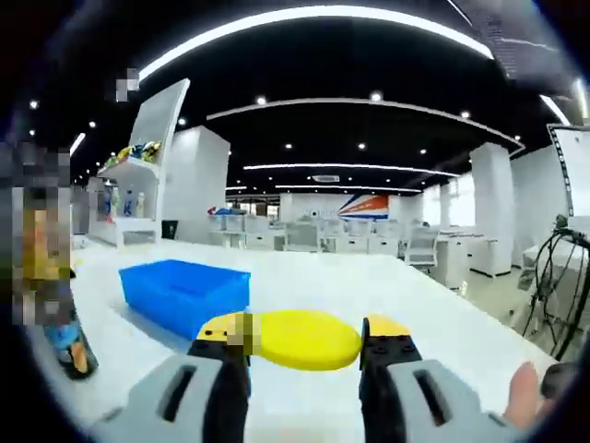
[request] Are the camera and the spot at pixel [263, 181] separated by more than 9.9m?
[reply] Nope
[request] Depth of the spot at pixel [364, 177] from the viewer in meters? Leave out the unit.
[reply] 4.84
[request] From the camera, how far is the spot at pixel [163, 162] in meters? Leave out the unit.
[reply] 1.06
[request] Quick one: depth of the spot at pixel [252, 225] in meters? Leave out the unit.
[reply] 2.69
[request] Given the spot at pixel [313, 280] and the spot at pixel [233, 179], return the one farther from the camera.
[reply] spot at pixel [233, 179]
